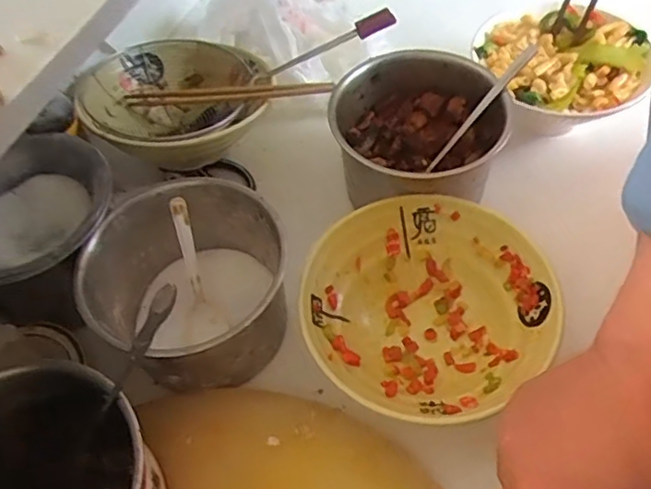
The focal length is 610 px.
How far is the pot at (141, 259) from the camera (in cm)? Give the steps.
Edges: (74, 282), (284, 282)
Actual size ≈ 16.9 cm
Size in the image = 284 − 74 = 210 px
Depth = focal length × actual size ÷ size in the image = 610 × 16.9 ÷ 210 = 49.1 cm
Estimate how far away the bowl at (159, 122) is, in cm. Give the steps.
Edges: (74, 104), (266, 104)
Actual size ≈ 19.9 cm
Size in the image = 266 − 74 = 192 px
Depth = focal length × actual size ÷ size in the image = 610 × 19.9 ÷ 192 = 63.2 cm
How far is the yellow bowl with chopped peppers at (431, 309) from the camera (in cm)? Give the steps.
Edges: (298, 309), (563, 309)
Actual size ≈ 21.1 cm
Size in the image = 563 − 298 = 265 px
Depth = focal length × actual size ÷ size in the image = 610 × 21.1 ÷ 265 = 48.6 cm
